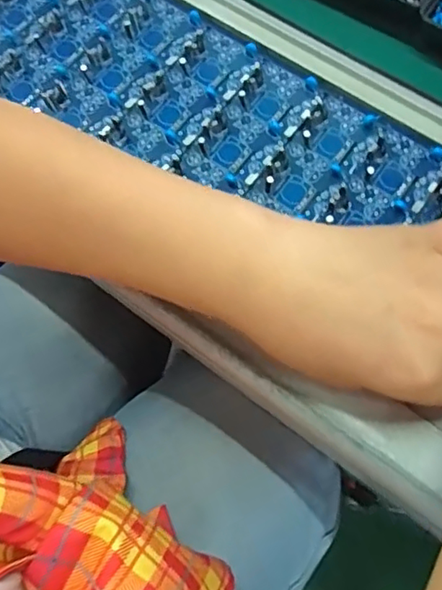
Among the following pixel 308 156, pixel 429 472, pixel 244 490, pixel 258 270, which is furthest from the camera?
pixel 244 490

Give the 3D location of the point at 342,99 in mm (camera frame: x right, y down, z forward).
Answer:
(80, -130, 365)

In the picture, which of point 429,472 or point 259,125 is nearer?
point 429,472

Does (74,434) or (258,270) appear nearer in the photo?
(258,270)

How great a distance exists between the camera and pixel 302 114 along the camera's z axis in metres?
0.364

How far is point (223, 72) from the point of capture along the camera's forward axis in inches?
15.00

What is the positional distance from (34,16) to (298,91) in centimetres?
19.8

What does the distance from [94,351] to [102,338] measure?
0.043 feet

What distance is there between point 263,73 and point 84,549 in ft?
0.984

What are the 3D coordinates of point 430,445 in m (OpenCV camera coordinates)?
(0.106, 0.074, 0.291)

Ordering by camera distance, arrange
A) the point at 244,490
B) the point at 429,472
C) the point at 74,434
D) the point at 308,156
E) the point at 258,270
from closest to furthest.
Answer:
1. the point at 258,270
2. the point at 429,472
3. the point at 308,156
4. the point at 244,490
5. the point at 74,434

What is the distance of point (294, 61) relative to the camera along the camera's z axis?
377mm

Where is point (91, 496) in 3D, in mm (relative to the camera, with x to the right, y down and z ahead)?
(-68, 107, 336)

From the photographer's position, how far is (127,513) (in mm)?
338

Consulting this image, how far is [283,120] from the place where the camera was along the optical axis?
0.366m

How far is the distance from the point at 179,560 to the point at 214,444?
110 mm

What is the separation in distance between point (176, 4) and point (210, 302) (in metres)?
0.248

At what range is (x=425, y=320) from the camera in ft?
0.781

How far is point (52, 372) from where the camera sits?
0.501 metres

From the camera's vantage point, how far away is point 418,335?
0.238m

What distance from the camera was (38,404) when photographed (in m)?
0.495

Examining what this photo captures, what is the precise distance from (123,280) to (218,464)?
20.5 cm
